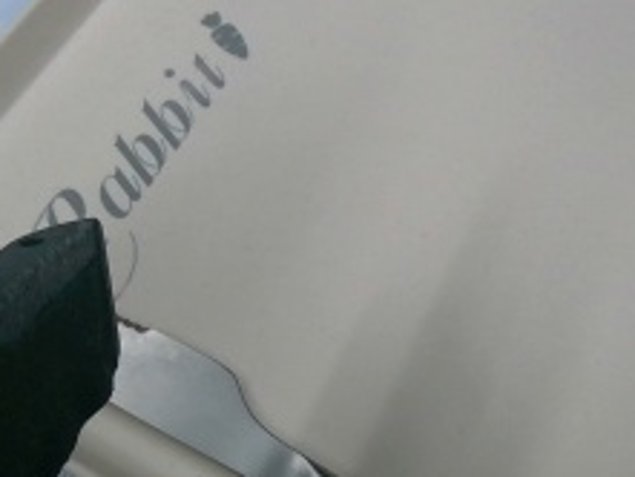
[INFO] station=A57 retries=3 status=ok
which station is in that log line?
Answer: The station is A57.
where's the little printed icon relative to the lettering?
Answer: next to its last letter
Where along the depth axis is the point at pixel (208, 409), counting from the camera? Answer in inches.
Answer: 6.1
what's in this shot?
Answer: A pale beige surface with "Rabbit" and a small carrot-like icon printed on it, with a dark pointed part and a flat shiny metal piece at the lower left.
